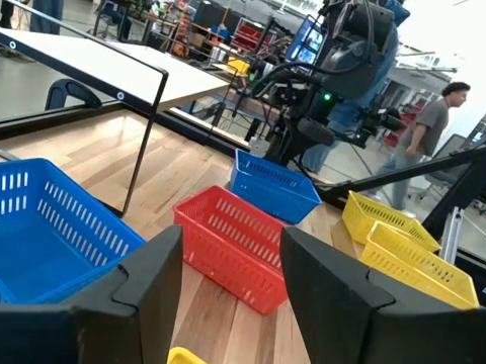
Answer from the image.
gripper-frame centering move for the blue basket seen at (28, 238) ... 7.1 inches to the left / 3.8 inches down.
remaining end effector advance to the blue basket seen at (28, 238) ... 6.9 inches.
